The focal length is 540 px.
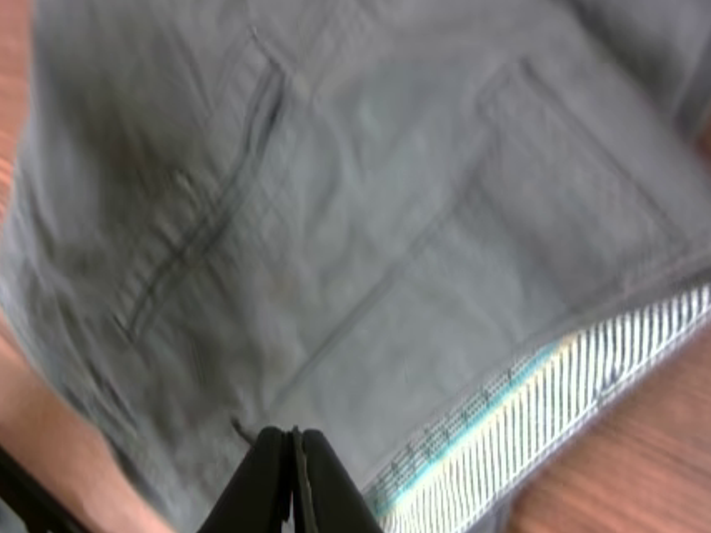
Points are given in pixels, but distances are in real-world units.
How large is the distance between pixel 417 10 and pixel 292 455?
141mm

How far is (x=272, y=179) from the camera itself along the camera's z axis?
199 millimetres

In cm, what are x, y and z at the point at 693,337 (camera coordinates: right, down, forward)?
(9.1, 1.9, 15.9)

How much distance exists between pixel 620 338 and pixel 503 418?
0.04 meters

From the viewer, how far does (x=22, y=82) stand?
27.0 centimetres

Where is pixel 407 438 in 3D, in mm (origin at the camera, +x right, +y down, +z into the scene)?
(16, 57, 183)

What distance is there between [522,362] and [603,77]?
0.08 m

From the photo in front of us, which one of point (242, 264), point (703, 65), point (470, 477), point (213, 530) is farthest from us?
point (242, 264)

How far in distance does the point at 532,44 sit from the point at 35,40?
0.23 m

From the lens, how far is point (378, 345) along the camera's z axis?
0.19 meters

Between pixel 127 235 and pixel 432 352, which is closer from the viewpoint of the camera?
pixel 432 352

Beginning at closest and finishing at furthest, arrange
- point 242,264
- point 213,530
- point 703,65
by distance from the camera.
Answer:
point 213,530 < point 703,65 < point 242,264

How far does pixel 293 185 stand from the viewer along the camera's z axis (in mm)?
195

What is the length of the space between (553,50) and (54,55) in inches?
8.55

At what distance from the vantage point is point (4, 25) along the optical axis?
0.27m

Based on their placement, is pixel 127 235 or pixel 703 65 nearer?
pixel 703 65

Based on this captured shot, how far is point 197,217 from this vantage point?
0.704ft

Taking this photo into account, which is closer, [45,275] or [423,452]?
[423,452]

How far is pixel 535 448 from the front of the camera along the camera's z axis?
171mm

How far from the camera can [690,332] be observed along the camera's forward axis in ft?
0.51

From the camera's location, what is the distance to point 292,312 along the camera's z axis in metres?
0.20

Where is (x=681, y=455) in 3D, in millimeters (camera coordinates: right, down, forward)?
(93, 54, 167)

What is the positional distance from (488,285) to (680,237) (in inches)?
1.94
